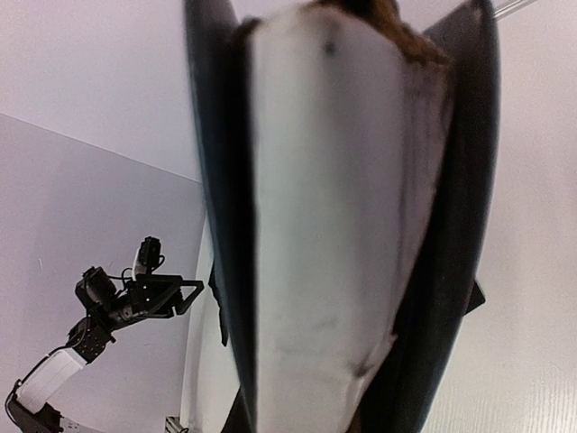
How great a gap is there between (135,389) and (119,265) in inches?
14.04

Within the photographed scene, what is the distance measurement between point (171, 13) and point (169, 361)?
0.854 m

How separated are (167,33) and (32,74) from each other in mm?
384

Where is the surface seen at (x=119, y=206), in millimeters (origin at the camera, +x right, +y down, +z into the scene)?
(-474, -32, 823)

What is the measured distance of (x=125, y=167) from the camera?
0.857m

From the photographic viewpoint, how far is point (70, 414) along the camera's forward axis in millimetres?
583

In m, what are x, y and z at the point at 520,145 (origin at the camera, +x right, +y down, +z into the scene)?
(0.256, -0.077, 0.260)

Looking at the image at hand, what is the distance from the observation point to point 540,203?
0.231 meters

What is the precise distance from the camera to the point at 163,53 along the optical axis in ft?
1.593

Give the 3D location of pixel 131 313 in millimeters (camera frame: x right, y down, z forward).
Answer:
(-259, 165, 474)

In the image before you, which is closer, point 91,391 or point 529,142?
point 529,142

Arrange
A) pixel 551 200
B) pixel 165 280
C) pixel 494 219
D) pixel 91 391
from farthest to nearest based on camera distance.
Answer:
1. pixel 91 391
2. pixel 165 280
3. pixel 494 219
4. pixel 551 200

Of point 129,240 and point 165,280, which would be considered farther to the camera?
point 129,240

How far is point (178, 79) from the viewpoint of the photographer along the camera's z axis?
554 millimetres

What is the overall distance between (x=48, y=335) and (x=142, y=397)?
0.315 m

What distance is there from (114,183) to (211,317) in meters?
0.481

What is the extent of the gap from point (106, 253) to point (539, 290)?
3.007 ft

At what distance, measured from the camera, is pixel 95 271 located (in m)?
0.482

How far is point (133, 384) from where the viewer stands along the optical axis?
2.351ft

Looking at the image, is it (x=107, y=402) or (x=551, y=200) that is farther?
(x=107, y=402)

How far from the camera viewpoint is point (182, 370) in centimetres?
81.3

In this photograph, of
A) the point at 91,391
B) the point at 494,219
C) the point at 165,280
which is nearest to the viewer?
the point at 494,219

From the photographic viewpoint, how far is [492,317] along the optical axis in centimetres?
24.4
